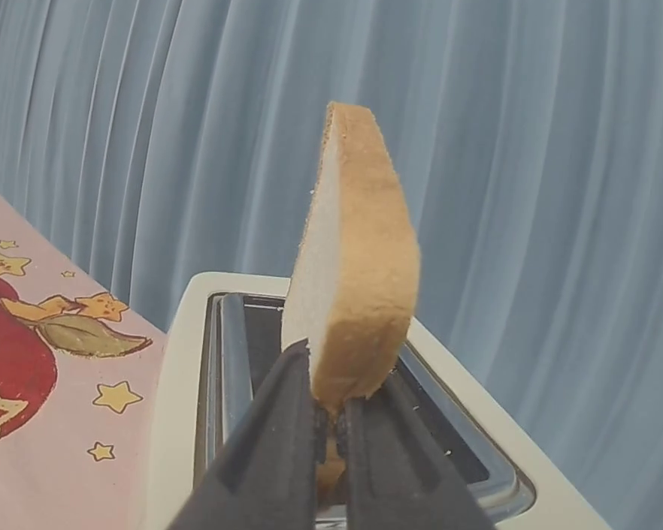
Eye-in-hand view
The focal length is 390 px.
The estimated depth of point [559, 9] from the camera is 53.2 cm.
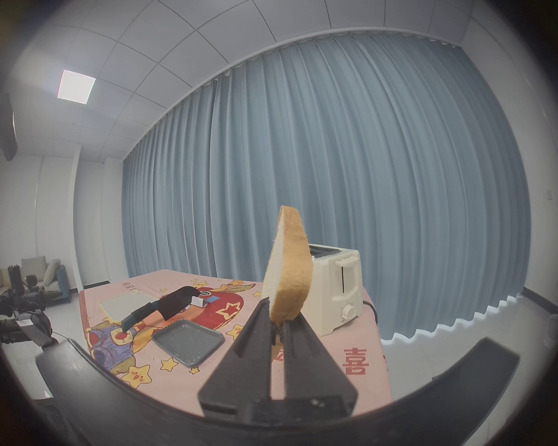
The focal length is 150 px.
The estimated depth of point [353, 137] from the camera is 86.4 cm.
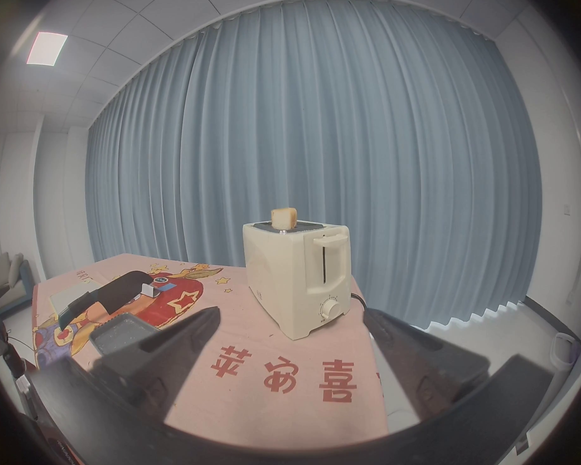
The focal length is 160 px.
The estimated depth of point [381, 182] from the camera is 81.9 cm.
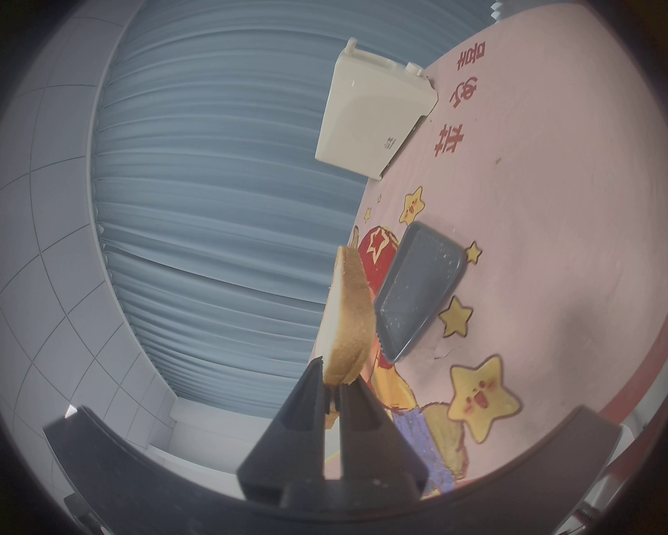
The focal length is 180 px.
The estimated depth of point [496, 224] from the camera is 10.8 cm.
